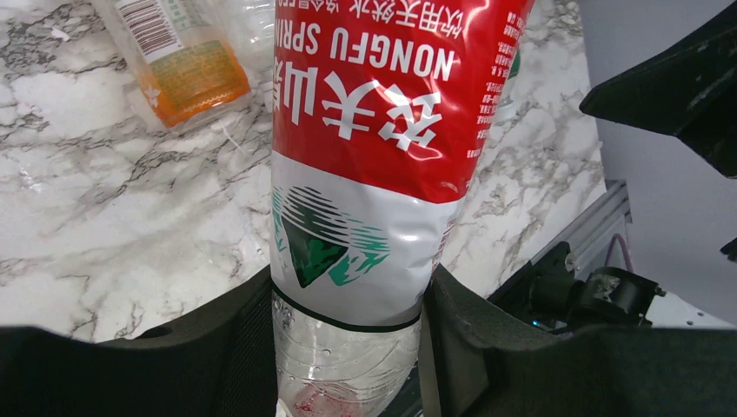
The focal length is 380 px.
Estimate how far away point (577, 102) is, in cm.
59.3
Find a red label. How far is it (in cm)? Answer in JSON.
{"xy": [392, 65], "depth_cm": 7.4}
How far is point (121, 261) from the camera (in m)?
0.267
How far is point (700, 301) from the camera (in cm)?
68.8
